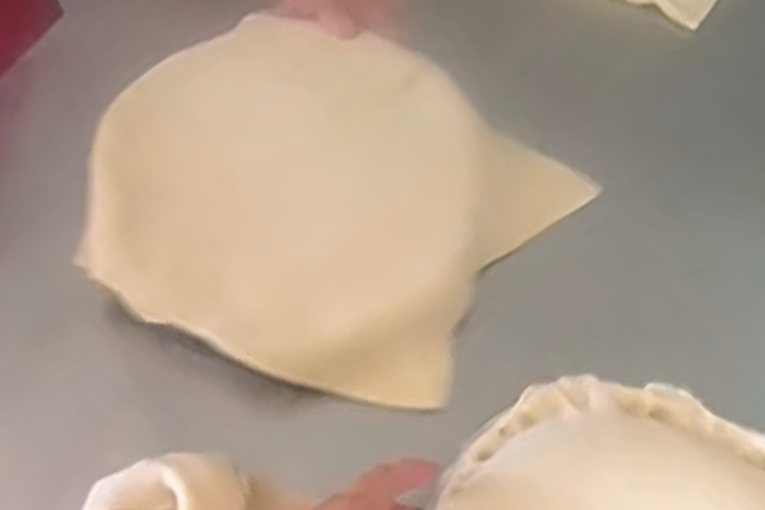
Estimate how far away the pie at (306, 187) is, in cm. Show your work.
Opposite edges: (99, 119), (452, 374)
Real size ≈ 23.8 cm
Size in the image = √((452 − 99)² + (374 − 119)²) = 435 px
Focal length ≈ 1050 px
Distance from the camera = focal length × real size ÷ size in the image = 1050 × 23.8 ÷ 435 = 57.4 cm
